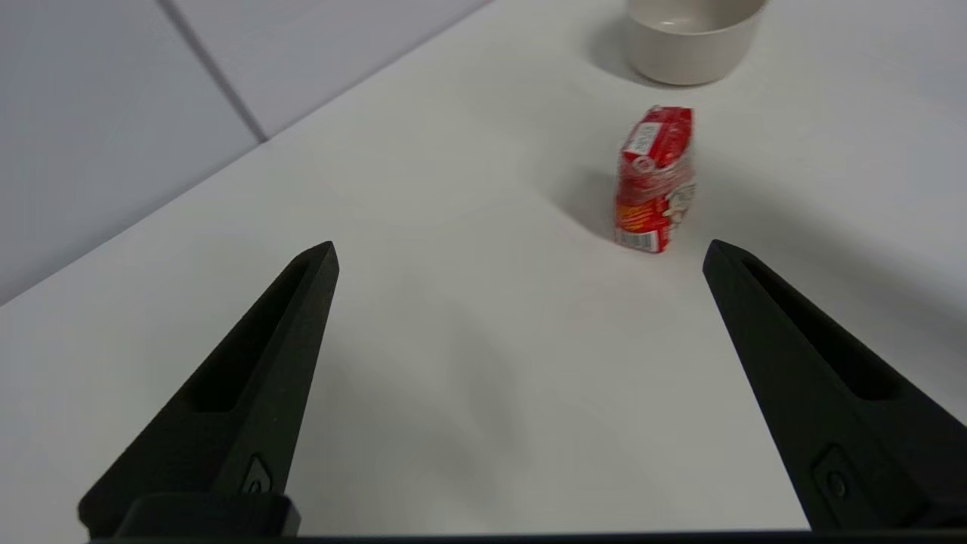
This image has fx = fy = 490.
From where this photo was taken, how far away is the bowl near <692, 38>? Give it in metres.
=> 0.378 m
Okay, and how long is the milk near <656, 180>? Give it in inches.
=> 3.6 in
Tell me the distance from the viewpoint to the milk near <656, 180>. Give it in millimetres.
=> 285 mm
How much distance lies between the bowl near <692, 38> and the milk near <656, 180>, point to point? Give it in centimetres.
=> 17.1 cm
